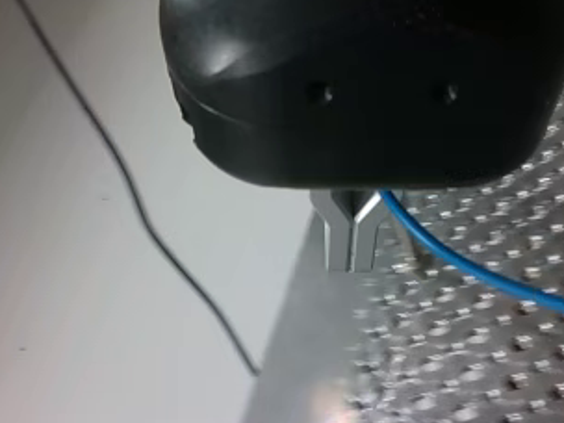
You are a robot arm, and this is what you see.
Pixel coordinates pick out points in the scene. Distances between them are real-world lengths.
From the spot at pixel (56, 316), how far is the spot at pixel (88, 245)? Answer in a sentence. Between the spot at pixel (56, 316) and the spot at pixel (88, 245), the distance is 0.18 m.
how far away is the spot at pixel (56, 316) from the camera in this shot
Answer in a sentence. The spot at pixel (56, 316) lies at roughly 1.25 m from the camera.
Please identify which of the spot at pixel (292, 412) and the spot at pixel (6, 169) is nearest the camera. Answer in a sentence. Of the spot at pixel (6, 169) and the spot at pixel (292, 412), the one nearer the lens is the spot at pixel (292, 412).
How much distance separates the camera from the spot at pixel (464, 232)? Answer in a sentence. Looking through the camera, the spot at pixel (464, 232) is about 0.32 m away.
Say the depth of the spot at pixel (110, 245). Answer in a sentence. The camera sees the spot at pixel (110, 245) at a depth of 1.32 m.
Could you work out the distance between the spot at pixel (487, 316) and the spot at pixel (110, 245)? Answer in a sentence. In the real scene, the spot at pixel (487, 316) and the spot at pixel (110, 245) are separated by 1.14 m, point to point.
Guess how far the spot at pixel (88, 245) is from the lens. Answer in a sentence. The distance from the camera to the spot at pixel (88, 245) is 1.34 m.
